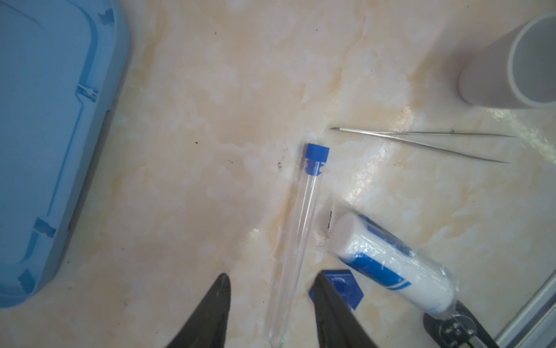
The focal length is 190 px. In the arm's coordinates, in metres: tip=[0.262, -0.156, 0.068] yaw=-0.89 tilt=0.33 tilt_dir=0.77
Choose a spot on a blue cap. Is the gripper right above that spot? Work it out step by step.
Blue cap: pixel (340, 277)
Spot straight below the gripper: (270, 229)
Gap right in the picture ≈ 0.057 m
Gap up in the picture ≈ -0.036 m
Picture right, in the arm's axes = (cos(yaw), sin(yaw)) = (cos(-0.89), sin(-0.89)) = (0.629, -0.777)
Picture up, in the arm's axes = (-sin(yaw), cos(yaw)) = (0.777, 0.629)
Move = gap right * picture right + gap up * picture up = 0.057 * (0.629, -0.777) + (-0.036) * (0.777, 0.629) = (0.008, -0.067) m
Goal = tip + move = (0.262, -0.156) + (0.008, -0.067) = (0.270, -0.223) m
Distance to move = sqrt(0.008^2 + (-0.067)^2) = 0.067 m
Lined up (within 0.02 m)? 0.067 >= 0.02, so no
